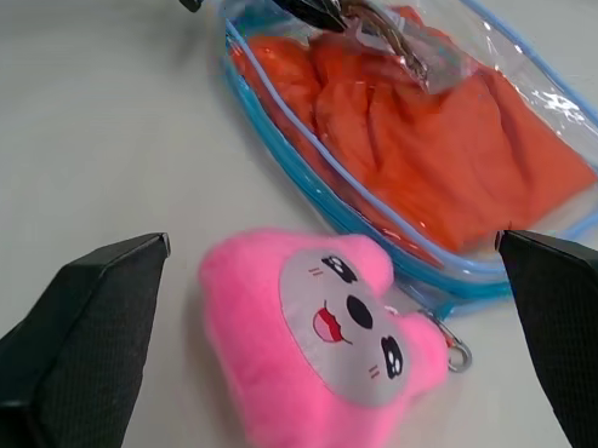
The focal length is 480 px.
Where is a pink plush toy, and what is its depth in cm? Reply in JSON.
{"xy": [326, 367], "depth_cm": 15.0}
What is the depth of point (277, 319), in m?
0.16
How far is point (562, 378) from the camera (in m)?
0.08
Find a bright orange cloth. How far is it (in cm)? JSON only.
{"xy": [461, 159], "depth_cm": 27.6}
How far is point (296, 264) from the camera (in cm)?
17.4
